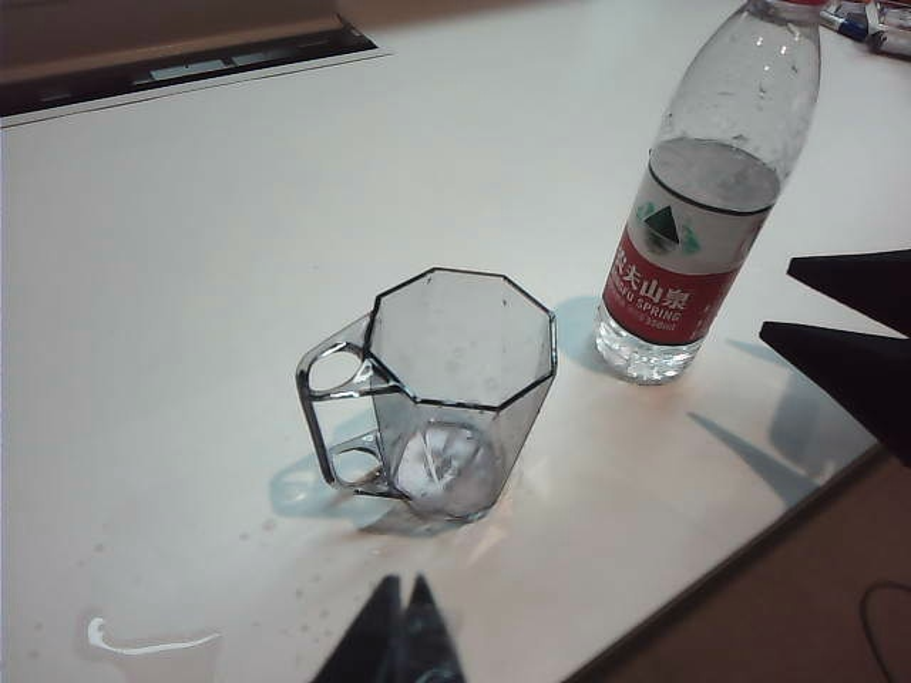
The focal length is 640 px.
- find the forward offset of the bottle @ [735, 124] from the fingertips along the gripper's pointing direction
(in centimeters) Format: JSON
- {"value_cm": 23.0}
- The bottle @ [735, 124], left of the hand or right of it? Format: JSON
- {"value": "right"}
